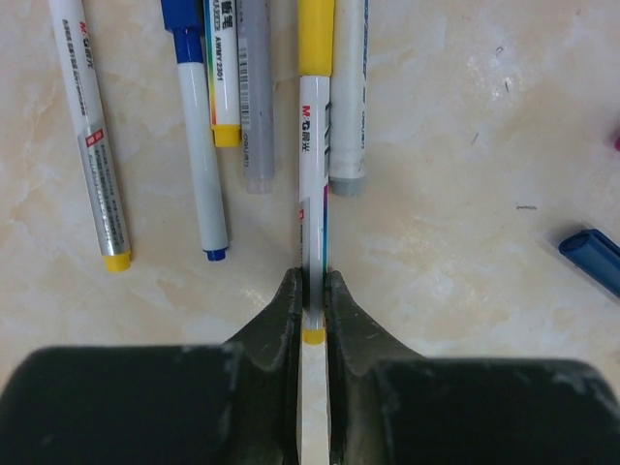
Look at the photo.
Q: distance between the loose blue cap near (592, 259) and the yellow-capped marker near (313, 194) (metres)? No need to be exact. 0.10 metres.
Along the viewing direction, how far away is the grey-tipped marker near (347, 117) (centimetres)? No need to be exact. 13 centimetres.
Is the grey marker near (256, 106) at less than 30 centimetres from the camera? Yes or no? Yes.
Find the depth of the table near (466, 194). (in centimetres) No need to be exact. 14 centimetres.
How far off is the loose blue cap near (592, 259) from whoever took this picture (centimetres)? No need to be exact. 13 centimetres.
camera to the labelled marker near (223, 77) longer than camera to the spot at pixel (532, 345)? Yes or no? No.
